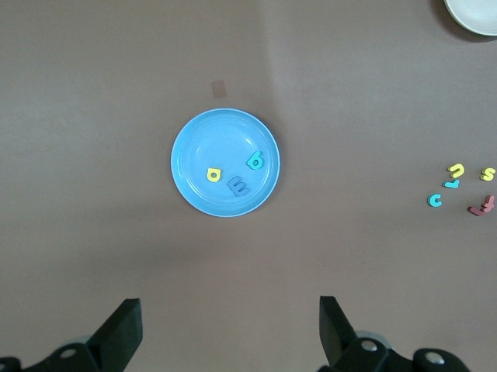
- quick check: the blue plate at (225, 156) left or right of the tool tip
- Left
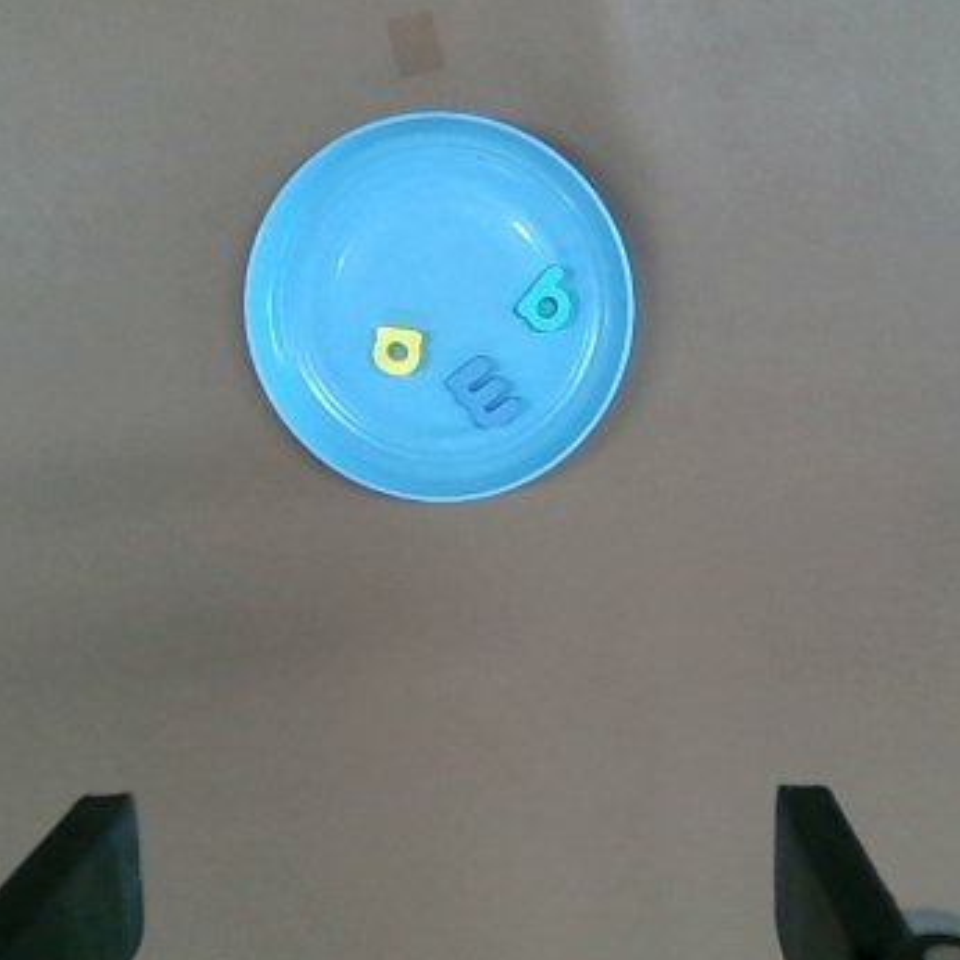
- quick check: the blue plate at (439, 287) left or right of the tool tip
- Left
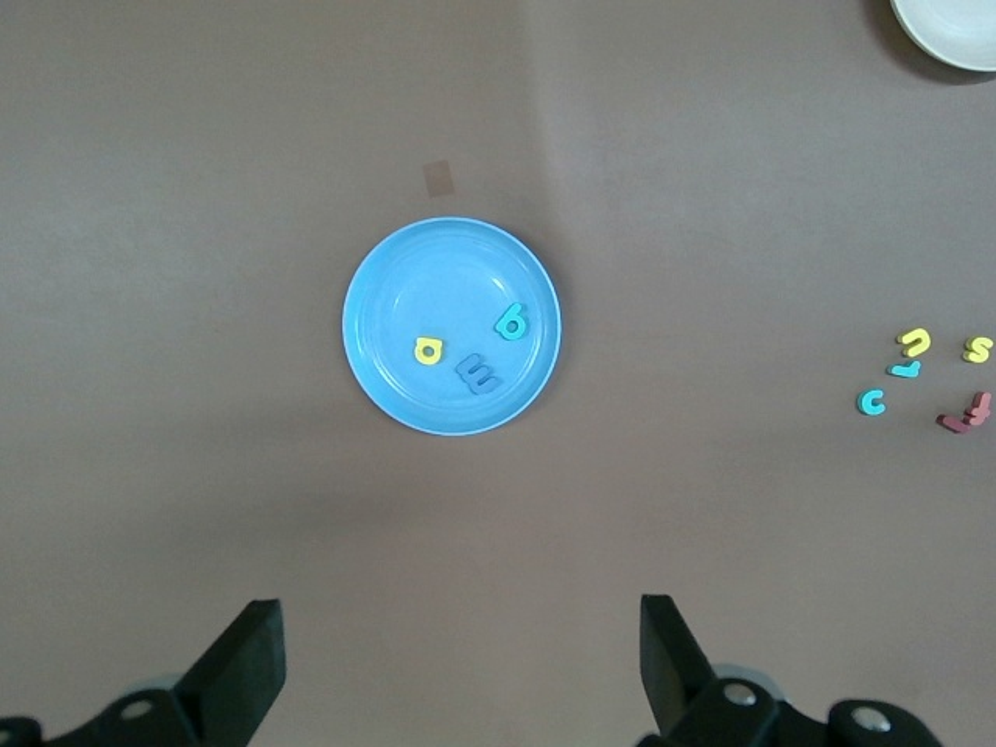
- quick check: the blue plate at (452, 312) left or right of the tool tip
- Left
